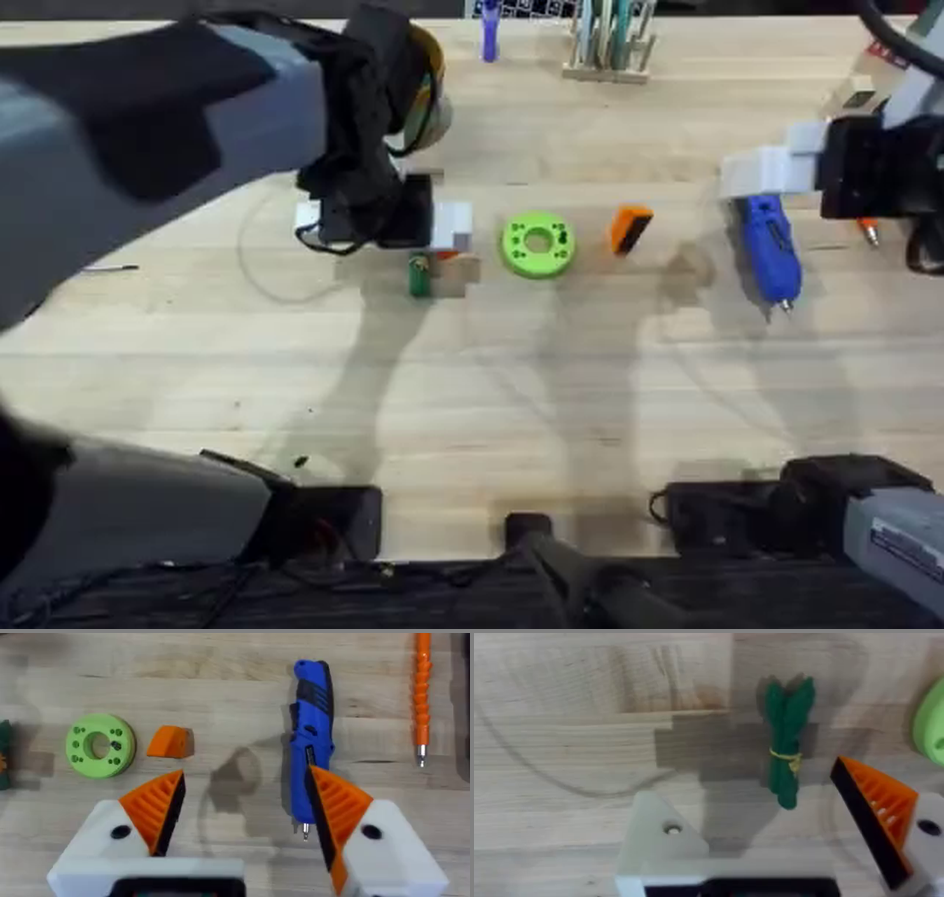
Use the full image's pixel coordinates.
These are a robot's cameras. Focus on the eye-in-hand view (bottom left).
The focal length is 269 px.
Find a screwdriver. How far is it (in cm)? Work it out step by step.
Location: (310, 736)
Endpoints: (290, 749), (334, 749)
Size in pixels = 334 - 290 = 44 px
Real size ≈ 5.6 cm
Depth = focal length · real size / size in pixels = 269 · 5.6 / 44 = 34.2 cm
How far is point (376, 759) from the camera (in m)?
0.363
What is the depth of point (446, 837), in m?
0.358
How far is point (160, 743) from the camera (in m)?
0.296
